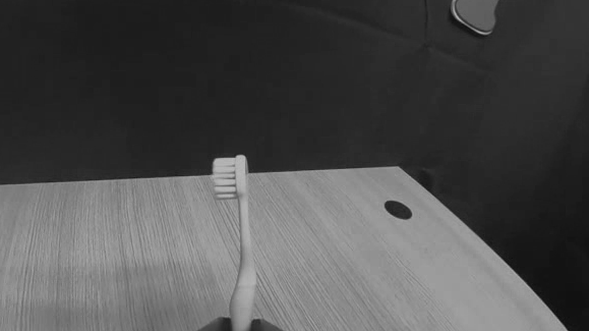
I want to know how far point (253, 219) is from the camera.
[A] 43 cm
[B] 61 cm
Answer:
[A]
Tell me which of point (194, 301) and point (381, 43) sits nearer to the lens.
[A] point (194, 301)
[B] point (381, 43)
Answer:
[A]
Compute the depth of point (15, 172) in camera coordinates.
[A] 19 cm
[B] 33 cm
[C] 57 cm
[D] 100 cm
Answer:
[B]
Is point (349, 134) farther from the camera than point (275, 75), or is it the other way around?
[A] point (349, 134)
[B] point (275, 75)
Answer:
[A]
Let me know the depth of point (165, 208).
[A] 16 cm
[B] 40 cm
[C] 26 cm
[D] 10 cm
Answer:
[B]
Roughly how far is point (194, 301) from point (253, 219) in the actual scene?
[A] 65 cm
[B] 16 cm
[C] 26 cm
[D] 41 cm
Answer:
[B]
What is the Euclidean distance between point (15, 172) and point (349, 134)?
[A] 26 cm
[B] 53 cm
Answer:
[B]
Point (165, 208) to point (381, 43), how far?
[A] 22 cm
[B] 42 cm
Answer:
[B]
